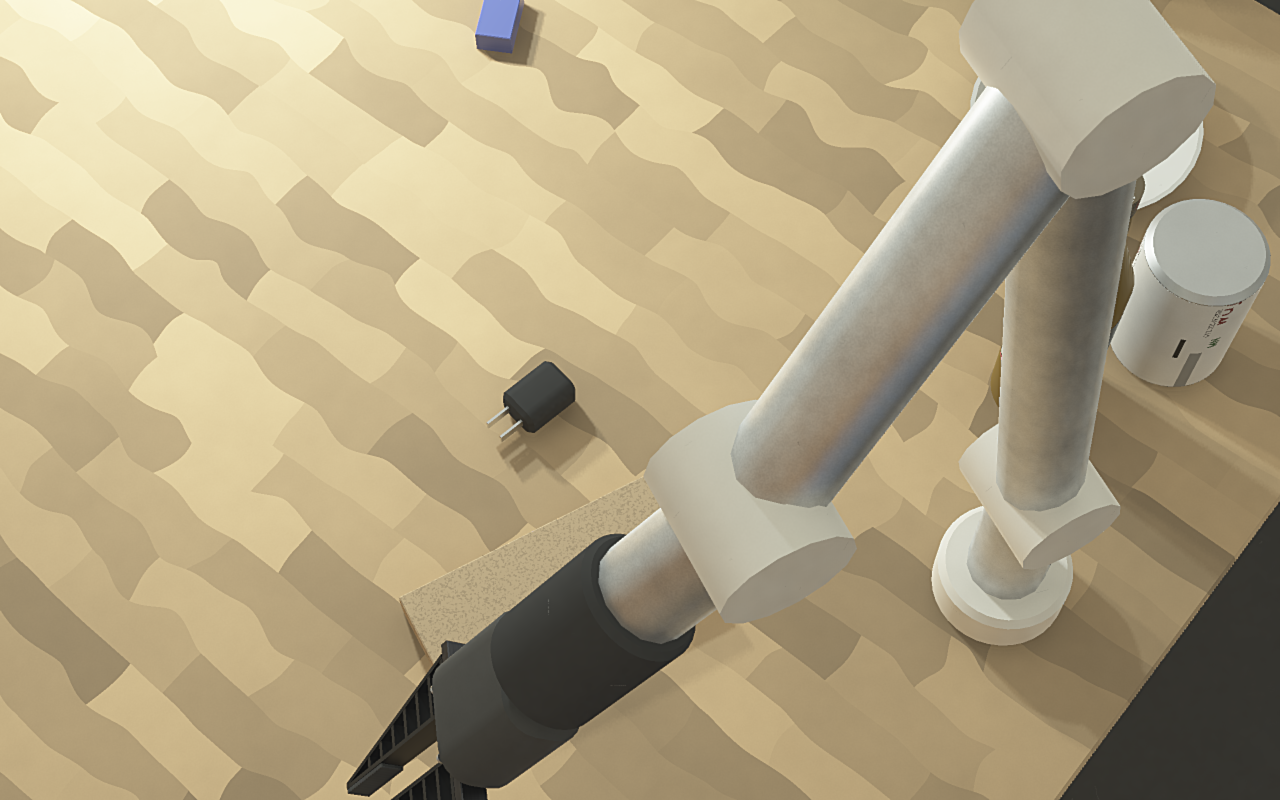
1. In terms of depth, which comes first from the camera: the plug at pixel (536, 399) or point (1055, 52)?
Point (1055, 52) is the nearer one.
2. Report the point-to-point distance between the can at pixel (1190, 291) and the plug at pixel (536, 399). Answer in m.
roughly 0.395 meters
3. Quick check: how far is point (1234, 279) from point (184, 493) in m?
About 0.643 meters.
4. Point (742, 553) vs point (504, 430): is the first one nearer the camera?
yes
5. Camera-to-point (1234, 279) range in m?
It's 1.126 meters away.
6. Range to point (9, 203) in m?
Maybe 1.286 meters.
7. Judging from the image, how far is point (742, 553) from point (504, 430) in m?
0.499 meters
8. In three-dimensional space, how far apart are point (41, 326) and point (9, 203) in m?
Looks like 0.100 meters.
